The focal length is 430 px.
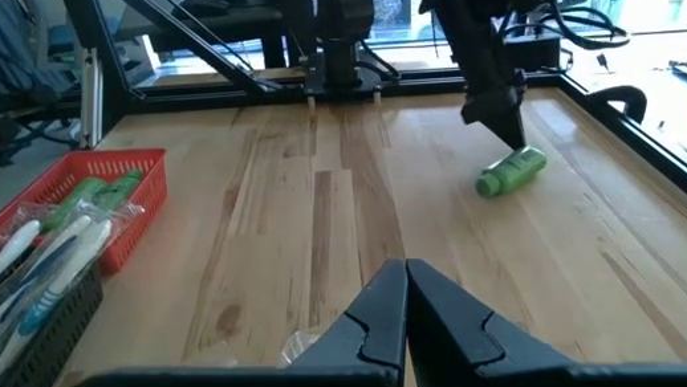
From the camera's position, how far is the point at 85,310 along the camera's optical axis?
349mm

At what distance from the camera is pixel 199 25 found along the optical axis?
2.557 ft

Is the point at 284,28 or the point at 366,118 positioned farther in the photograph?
the point at 284,28

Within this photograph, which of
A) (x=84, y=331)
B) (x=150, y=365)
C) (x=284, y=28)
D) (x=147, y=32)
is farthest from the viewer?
(x=284, y=28)

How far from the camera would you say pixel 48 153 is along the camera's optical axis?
2.500 m

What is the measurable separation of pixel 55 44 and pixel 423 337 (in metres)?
2.894

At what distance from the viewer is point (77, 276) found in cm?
32.8

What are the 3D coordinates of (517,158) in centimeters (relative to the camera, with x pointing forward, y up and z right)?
(47.8, 4.0, 19.9)

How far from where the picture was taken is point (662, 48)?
10.824ft

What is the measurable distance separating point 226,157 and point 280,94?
7.24 inches

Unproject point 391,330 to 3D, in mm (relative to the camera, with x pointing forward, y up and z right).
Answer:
(67, -22, 8)

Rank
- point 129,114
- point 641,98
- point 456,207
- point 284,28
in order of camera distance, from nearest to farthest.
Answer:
point 456,207 < point 641,98 < point 129,114 < point 284,28

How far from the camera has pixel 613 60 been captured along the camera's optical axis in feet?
10.568

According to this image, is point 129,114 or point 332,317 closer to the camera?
point 332,317

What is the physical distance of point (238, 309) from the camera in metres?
0.360

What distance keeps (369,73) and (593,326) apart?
54.3 cm

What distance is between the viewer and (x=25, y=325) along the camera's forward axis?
0.303 meters

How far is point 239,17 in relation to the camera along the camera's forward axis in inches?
38.83

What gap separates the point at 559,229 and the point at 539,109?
0.298 metres

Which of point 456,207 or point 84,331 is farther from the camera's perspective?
point 456,207

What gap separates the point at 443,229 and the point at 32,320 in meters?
0.341

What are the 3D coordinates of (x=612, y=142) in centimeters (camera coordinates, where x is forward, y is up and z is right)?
(54.7, 6.8, 35.6)

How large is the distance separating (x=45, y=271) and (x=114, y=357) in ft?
0.263
